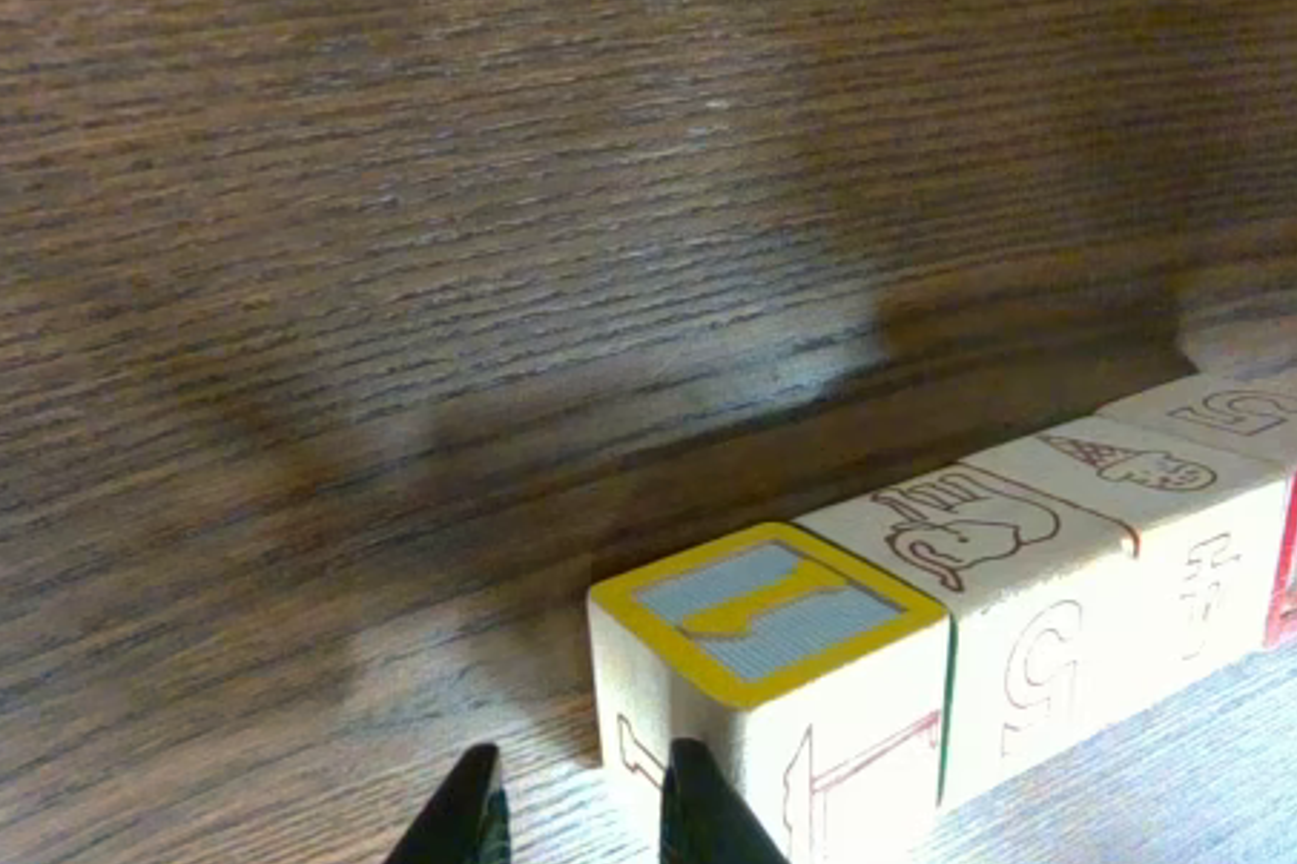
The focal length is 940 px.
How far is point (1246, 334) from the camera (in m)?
0.161
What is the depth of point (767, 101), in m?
0.106
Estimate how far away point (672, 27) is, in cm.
9.8
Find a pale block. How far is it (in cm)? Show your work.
Pixel: (767, 644)
Edges: (596, 697), (940, 721)
Apparent size = √((940 - 596)² + (721 - 697)²) = 345 px
Real size ≈ 3.9 cm
Depth = focal length × real size / apparent size = 940 × 3.9 / 345 = 10.6 cm
